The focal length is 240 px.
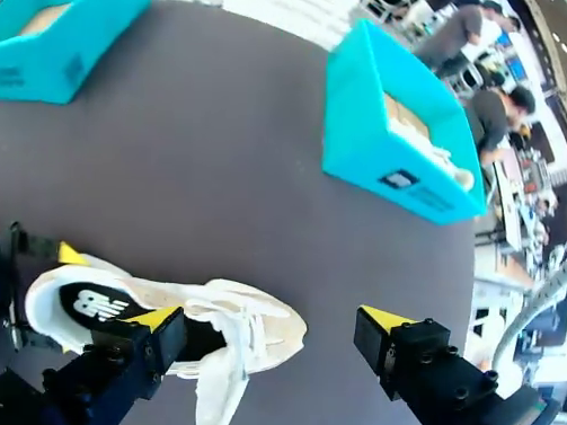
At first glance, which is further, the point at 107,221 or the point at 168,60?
the point at 168,60

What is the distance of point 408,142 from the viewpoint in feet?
0.841

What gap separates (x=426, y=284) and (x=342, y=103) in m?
0.409

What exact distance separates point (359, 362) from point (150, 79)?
1.837 feet

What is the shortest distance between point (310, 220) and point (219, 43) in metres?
0.350

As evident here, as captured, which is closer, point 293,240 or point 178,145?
point 178,145

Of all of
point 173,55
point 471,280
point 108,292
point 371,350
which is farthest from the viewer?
point 471,280

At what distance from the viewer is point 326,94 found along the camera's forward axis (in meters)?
0.410

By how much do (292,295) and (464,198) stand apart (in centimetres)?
35.3

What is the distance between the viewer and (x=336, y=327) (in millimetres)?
324

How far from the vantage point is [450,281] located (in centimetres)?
49.3

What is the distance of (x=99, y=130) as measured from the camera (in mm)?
232

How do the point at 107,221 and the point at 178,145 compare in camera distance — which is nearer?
the point at 107,221

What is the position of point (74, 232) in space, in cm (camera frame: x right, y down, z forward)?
(-24.7, 2.1, 20.0)

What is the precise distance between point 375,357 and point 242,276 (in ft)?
0.712

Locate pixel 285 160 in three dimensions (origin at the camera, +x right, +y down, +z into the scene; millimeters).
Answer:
(4, -75, 340)

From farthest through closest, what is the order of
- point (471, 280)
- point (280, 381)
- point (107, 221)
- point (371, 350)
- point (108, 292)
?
point (471, 280) → point (280, 381) → point (107, 221) → point (108, 292) → point (371, 350)

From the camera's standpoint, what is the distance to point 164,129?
0.893ft

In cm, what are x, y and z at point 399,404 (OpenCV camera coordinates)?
(27.1, 42.4, 35.4)

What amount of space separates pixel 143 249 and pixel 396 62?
58.2 centimetres

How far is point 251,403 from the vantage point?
0.807 ft

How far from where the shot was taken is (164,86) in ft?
0.922

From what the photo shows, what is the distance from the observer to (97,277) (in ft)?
0.489
